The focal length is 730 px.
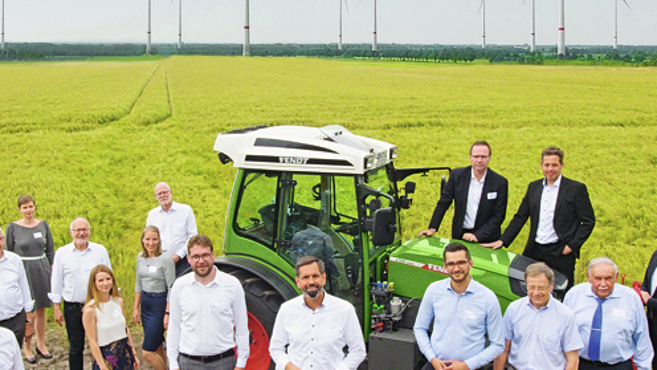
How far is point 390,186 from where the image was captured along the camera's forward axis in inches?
272

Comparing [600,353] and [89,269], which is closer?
[600,353]

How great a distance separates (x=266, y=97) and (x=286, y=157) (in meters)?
30.8

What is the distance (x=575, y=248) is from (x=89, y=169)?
15.0 metres

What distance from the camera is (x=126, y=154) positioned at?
21.1 metres

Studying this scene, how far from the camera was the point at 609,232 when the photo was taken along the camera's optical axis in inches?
484

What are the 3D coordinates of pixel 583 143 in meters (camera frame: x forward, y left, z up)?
(20.86, -7.28, 1.17)

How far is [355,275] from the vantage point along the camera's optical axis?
20.4 feet

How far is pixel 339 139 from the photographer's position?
22.1ft

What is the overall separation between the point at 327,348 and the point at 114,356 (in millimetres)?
2137

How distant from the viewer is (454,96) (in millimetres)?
37261

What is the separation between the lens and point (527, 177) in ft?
54.9

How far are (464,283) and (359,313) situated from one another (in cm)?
141

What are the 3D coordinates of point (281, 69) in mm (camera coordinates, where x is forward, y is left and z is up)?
(68951, 4412, 10797)

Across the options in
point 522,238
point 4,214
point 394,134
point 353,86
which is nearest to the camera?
point 522,238

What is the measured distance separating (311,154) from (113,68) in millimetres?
71550

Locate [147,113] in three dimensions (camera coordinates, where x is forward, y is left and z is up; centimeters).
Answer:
(2944, 726, 287)

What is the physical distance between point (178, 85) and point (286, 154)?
42.1 metres

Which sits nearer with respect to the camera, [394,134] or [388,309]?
[388,309]

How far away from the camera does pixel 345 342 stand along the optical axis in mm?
4905

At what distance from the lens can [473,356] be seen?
16.9ft

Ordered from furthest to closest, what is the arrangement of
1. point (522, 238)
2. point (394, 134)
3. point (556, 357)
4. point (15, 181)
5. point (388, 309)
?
point (394, 134), point (15, 181), point (522, 238), point (388, 309), point (556, 357)
